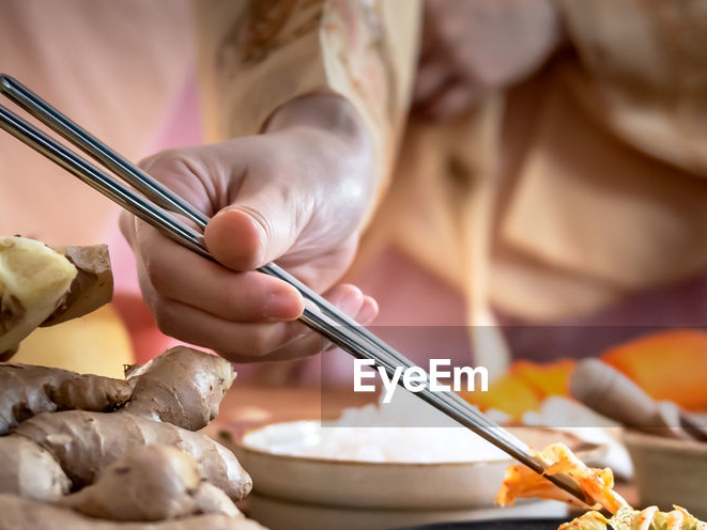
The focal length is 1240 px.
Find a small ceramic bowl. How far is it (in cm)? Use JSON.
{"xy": [372, 492], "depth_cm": 46.2}
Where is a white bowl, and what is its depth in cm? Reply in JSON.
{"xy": [366, 520], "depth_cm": 46.7}
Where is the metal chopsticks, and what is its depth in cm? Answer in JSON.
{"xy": [189, 233], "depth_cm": 38.9}
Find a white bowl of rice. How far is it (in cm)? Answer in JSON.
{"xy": [372, 461], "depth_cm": 47.7}
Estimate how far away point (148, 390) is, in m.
0.37
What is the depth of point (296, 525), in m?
0.48
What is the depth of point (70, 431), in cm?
34.0
